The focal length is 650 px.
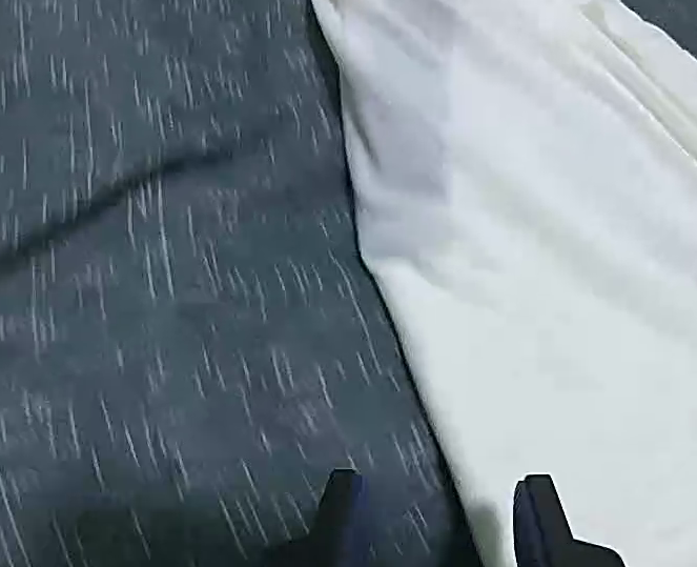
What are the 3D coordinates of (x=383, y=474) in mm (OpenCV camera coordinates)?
(9, 51, 166)

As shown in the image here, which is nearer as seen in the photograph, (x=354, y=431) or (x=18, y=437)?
(x=18, y=437)

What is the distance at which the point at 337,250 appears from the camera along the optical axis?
19.7 cm

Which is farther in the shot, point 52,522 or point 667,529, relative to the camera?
point 667,529

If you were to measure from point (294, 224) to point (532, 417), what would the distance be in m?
0.091

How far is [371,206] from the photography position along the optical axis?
0.649 feet

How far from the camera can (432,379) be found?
17.8cm

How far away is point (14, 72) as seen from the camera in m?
0.173

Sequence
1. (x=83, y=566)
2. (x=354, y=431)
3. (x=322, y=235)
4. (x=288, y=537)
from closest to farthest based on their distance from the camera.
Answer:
(x=83, y=566), (x=288, y=537), (x=354, y=431), (x=322, y=235)

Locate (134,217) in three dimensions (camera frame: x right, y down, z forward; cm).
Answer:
(-6.0, -1.8, 17.2)

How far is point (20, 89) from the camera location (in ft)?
0.564

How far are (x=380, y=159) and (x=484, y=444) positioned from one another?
94 mm

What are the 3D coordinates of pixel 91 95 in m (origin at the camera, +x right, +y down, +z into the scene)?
(-0.080, -0.057, 0.182)

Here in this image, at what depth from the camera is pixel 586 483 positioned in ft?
0.574

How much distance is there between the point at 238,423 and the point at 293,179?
0.264 ft

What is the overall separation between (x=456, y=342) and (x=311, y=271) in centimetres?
4.7

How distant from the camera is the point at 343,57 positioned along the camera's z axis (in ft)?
0.715

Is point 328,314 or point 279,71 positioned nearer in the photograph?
point 328,314

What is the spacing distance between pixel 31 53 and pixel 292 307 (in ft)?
0.385

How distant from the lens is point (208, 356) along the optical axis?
0.164 meters

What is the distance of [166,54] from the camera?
20.0cm

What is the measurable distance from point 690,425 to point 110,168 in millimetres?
206

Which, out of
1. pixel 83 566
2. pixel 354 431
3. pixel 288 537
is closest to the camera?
pixel 83 566
